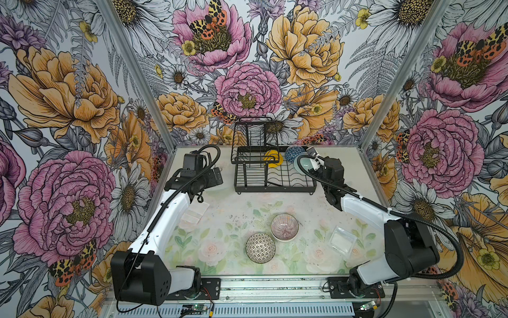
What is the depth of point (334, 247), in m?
0.855
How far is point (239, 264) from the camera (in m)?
0.812
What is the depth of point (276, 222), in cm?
87.3
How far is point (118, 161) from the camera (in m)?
0.808
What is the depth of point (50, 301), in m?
0.547
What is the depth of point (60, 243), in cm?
57.2
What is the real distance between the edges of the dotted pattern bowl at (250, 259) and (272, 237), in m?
0.122
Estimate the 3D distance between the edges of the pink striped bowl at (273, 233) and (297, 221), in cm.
11.4
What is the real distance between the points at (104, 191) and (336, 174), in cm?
82.7
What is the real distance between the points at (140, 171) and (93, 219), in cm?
30.7
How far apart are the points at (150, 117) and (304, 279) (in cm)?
105.1
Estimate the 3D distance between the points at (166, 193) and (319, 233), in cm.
67.0
